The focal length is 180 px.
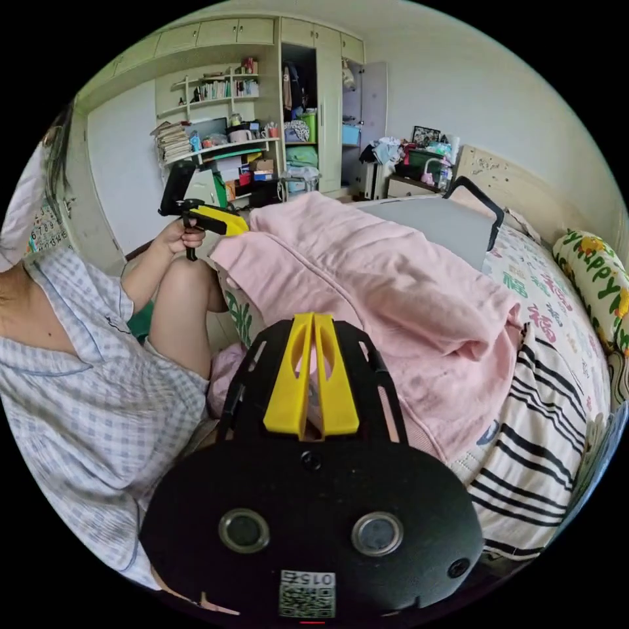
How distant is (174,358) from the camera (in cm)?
38.0

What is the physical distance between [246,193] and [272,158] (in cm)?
55.3

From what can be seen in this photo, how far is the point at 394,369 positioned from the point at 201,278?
1.500 feet

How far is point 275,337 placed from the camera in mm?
97

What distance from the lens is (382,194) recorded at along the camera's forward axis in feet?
5.777

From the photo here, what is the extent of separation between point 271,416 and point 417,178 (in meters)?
2.219

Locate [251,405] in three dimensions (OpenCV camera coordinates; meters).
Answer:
(-0.025, 0.035, 0.064)

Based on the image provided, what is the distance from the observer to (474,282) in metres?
0.251

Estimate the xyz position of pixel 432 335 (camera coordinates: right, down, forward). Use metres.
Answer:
(0.122, 0.020, 0.169)

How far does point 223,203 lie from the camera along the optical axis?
5.677 ft

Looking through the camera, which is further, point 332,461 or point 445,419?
point 445,419

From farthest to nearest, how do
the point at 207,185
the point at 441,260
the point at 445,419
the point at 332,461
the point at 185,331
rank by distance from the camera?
the point at 207,185 > the point at 185,331 > the point at 441,260 > the point at 445,419 > the point at 332,461

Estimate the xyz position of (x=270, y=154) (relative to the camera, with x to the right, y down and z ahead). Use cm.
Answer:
(-52.5, -186.9, 160.6)

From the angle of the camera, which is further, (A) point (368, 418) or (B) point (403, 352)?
(B) point (403, 352)

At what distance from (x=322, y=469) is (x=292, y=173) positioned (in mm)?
1711

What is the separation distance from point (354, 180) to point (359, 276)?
3.069 m

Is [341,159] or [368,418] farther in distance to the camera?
[341,159]

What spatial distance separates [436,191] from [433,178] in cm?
23.1

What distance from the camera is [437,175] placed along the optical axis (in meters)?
1.252

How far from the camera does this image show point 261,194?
1.876 m

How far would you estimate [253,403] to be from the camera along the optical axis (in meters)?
0.065

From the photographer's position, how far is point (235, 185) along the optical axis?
5.870 ft

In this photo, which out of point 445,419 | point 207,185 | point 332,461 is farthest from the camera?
point 207,185
